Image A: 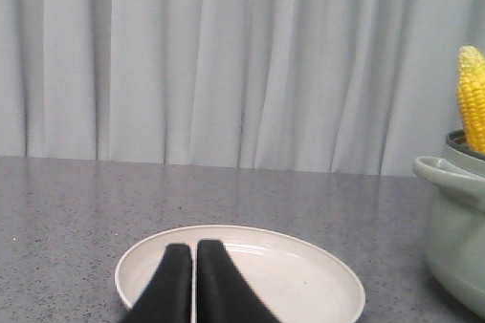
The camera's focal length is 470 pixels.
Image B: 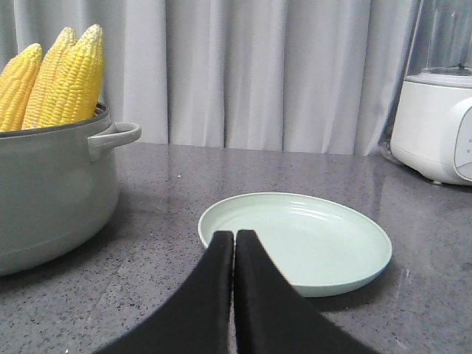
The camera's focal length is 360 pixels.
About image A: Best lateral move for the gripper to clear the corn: left.
